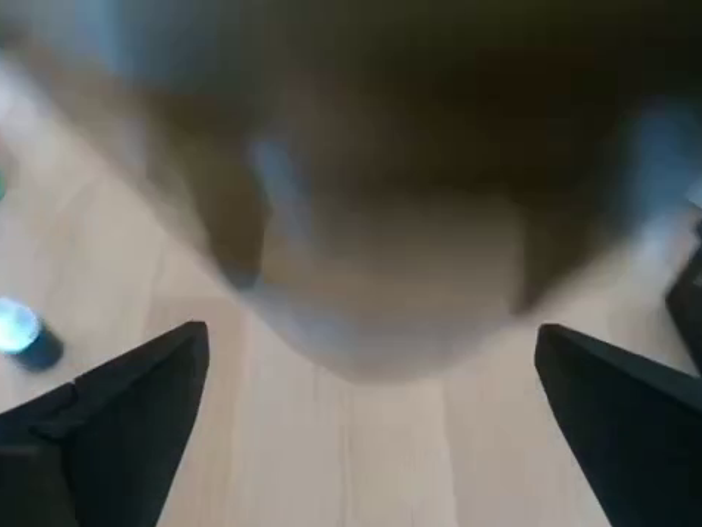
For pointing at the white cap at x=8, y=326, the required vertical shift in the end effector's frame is down.
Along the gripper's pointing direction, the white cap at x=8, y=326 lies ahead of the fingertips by 6.9cm.
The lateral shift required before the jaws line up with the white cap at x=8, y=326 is 13.7cm left.
